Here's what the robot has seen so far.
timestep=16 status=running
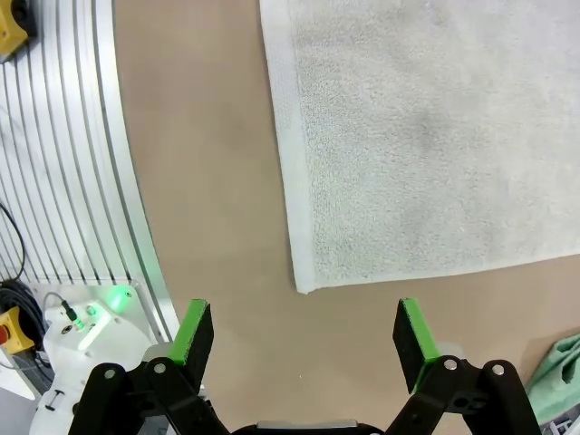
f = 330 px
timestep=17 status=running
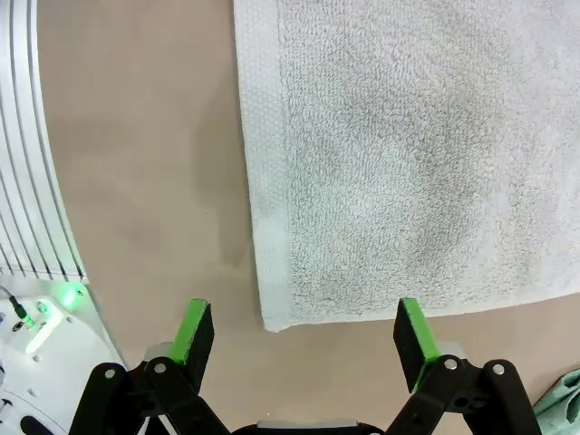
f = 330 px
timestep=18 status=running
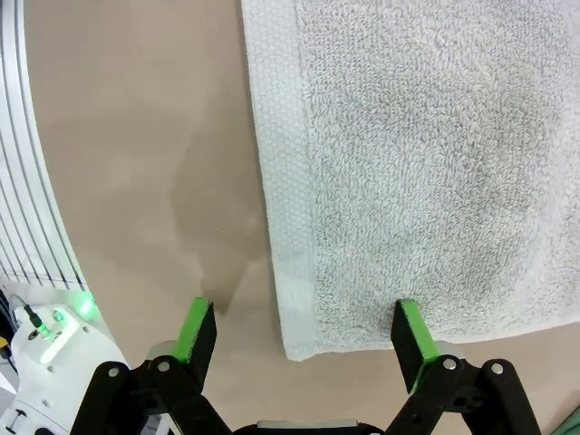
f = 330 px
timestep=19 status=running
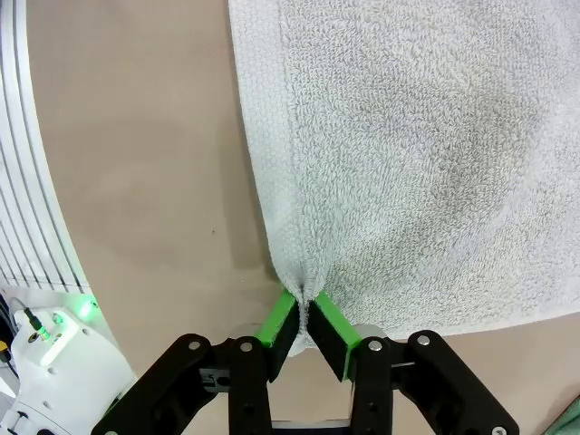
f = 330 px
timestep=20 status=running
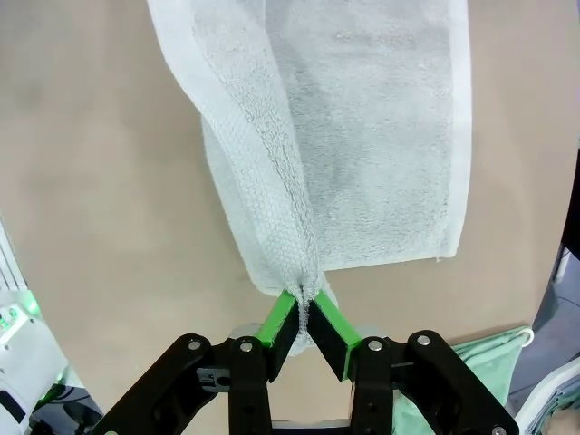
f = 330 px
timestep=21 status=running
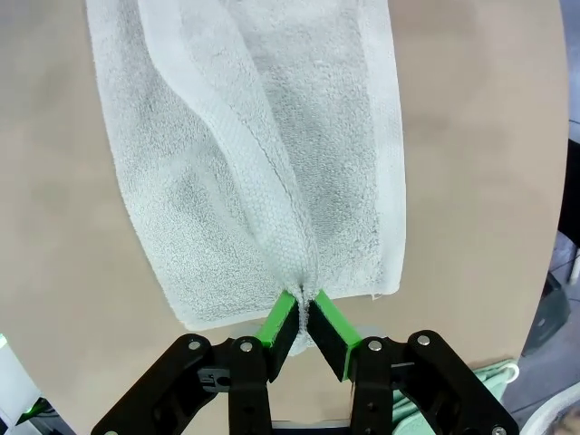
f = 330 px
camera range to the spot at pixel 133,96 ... 179mm.
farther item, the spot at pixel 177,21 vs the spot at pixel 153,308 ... The spot at pixel 153,308.
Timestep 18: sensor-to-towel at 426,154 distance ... 107mm.
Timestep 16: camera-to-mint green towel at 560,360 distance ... 272mm.
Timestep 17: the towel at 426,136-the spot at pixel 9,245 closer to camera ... The towel at 426,136.
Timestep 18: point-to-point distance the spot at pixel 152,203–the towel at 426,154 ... 106mm.
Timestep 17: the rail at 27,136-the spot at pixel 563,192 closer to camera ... The spot at pixel 563,192.
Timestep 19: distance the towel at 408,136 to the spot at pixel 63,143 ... 149mm.
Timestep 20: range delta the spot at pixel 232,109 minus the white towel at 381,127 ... -98mm.
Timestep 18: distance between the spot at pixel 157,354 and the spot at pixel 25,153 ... 324mm.
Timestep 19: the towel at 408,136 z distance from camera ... 114mm.
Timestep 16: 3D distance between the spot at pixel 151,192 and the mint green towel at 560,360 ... 466mm.
